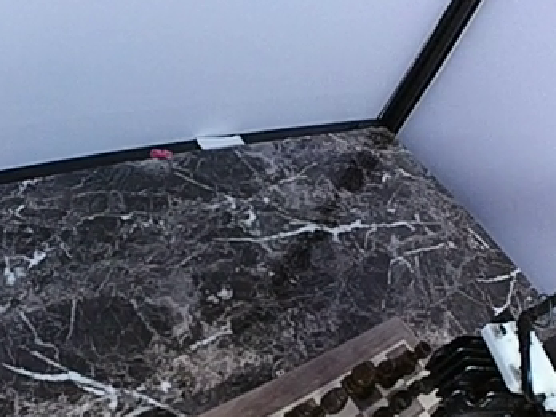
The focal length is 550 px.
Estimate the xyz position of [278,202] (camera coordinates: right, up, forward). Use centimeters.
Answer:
(0.1, 0.7, 58.0)

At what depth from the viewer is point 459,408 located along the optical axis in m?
0.23

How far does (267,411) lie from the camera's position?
1.191 ft

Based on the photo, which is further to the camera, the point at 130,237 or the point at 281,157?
the point at 281,157

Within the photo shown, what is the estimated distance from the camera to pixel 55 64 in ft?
1.40

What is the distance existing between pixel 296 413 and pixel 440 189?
0.51 metres

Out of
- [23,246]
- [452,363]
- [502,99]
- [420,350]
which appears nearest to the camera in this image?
[452,363]

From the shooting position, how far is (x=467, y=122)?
83.2 cm

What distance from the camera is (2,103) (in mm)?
416

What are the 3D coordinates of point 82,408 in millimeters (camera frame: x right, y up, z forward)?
(-126, -132, 327)

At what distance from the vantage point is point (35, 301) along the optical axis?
0.37m

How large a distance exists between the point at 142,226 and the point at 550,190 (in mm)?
593

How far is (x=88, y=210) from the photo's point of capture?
45.6 cm

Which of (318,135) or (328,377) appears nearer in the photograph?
(328,377)

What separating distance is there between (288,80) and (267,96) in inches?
1.32

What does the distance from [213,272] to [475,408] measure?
28.4cm

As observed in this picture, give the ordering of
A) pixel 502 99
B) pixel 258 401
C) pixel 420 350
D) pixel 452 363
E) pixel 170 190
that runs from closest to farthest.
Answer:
pixel 452 363 → pixel 258 401 → pixel 420 350 → pixel 170 190 → pixel 502 99

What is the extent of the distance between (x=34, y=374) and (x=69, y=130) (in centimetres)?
25.2

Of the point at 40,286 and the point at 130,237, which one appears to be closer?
the point at 40,286

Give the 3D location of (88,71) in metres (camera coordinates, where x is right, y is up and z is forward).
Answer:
(-0.165, 0.125, 0.458)

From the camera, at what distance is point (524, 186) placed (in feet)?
2.55

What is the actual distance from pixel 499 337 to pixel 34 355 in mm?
290

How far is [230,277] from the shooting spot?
18.63 inches
